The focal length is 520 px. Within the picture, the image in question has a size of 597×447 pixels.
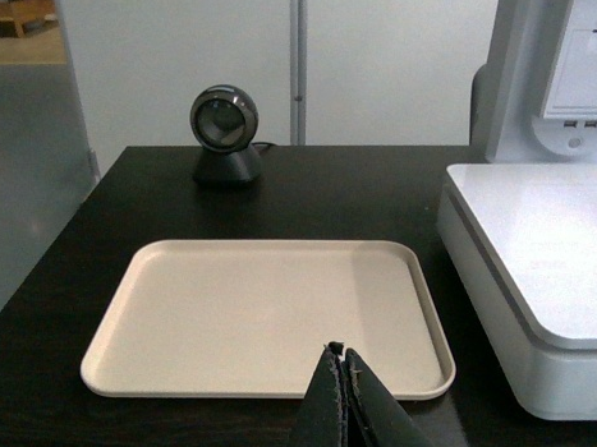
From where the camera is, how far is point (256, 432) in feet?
1.216

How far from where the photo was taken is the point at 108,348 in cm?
43.6

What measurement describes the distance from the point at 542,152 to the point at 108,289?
52.8cm

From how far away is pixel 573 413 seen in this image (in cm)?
35.1

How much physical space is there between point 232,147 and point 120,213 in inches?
6.68

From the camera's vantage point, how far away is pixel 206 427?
0.374 meters

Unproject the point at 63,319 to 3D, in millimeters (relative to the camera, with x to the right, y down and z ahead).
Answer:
(-220, 90, 474)

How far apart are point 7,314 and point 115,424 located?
0.185 meters

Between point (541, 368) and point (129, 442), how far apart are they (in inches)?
11.49

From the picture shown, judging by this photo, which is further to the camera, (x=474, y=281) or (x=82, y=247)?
(x=82, y=247)

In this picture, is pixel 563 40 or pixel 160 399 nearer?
pixel 160 399

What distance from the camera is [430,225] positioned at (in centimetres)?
62.2

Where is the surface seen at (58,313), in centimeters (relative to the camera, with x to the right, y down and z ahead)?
(-22.8, 8.6, 48.1)

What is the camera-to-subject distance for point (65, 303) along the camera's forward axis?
0.495 meters

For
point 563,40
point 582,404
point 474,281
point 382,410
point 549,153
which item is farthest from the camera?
point 549,153

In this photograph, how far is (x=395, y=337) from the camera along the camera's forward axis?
1.473 ft

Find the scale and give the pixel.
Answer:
[563,259]

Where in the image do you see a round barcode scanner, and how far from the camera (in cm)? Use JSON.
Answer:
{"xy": [225, 132], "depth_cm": 69.6}

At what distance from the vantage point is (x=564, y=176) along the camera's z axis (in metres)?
0.542

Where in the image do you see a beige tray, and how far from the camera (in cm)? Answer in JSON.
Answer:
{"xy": [191, 373], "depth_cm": 41.5}
